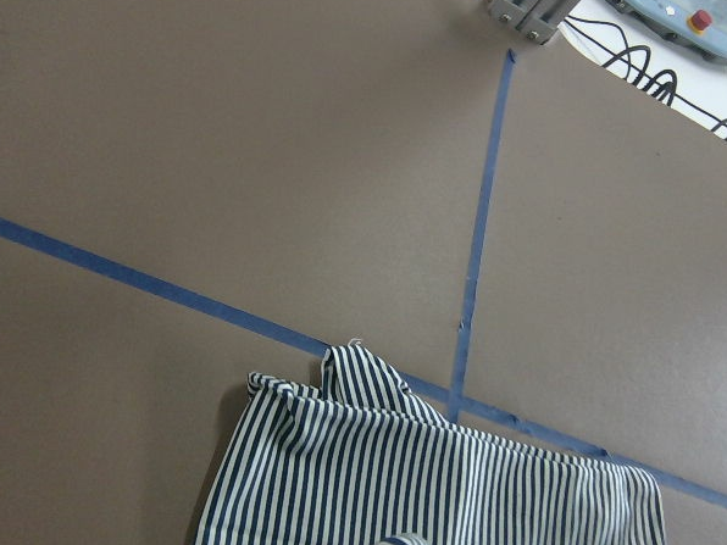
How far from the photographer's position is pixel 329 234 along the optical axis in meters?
0.395

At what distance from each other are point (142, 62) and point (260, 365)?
223mm

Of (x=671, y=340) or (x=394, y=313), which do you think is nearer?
(x=394, y=313)

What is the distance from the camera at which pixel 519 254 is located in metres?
0.455

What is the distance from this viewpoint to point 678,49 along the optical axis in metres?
0.884

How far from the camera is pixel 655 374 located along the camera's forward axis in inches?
18.25

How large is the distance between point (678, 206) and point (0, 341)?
0.577 metres

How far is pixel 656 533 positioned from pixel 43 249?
1.437 ft

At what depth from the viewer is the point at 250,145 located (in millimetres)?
398

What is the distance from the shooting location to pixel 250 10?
1.463 ft

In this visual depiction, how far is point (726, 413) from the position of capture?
478 mm

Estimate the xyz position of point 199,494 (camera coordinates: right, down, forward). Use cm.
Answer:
(-8.8, 11.9, 30.5)

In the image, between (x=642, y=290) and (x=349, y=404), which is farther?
(x=642, y=290)

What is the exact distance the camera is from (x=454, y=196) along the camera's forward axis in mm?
451

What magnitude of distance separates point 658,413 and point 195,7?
47.7cm

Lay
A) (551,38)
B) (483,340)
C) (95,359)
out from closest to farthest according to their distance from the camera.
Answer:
(95,359)
(483,340)
(551,38)

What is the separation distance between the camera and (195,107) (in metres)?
0.393

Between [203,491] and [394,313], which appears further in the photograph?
[394,313]

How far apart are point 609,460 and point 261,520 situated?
25.9cm

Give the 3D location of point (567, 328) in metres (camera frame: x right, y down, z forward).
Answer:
(0.161, 0.044, 0.445)

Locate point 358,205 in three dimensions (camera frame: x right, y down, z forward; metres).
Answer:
(-0.004, -0.049, 0.413)

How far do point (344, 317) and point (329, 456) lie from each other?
90mm

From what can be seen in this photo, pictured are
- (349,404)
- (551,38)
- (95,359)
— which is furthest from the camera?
(551,38)
